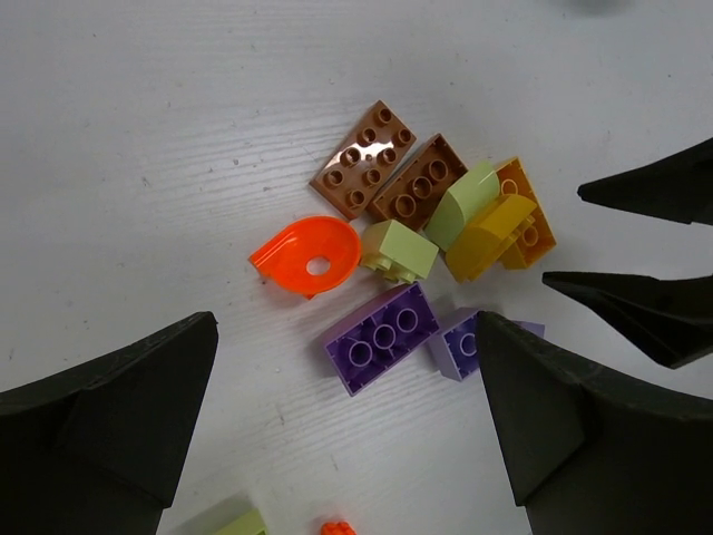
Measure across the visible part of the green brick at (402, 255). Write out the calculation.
Physical span ≈ 4.0 cm
Opposite edges: (364, 235), (429, 269)
Span in the image = √((429 - 364)² + (269 - 235)²) = 73 px
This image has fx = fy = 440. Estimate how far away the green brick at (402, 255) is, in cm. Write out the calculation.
Depth = focal length × physical span / span in the image = 440 × 4.0 / 73 = 24.1 cm
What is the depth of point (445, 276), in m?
0.272
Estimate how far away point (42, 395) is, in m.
0.079
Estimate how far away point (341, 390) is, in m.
0.241
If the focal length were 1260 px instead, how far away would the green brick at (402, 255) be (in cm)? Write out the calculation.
Depth = focal length × physical span / span in the image = 1260 × 4.0 / 73 = 69.0 cm
